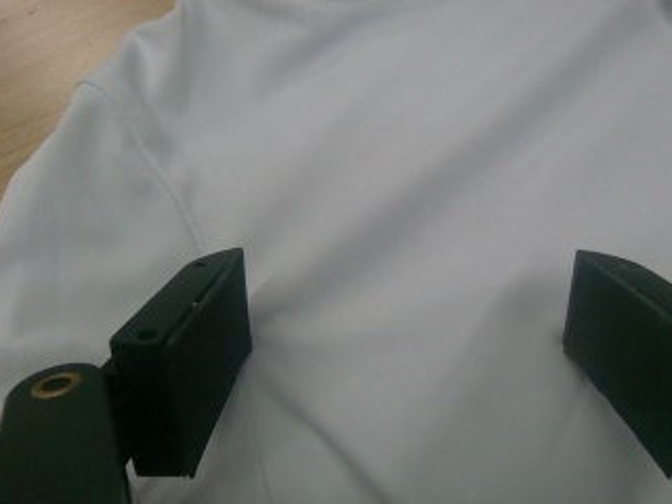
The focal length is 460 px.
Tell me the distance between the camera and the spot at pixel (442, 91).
5.6 inches

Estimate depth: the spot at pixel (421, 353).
4.0 inches

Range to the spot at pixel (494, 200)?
4.8 inches

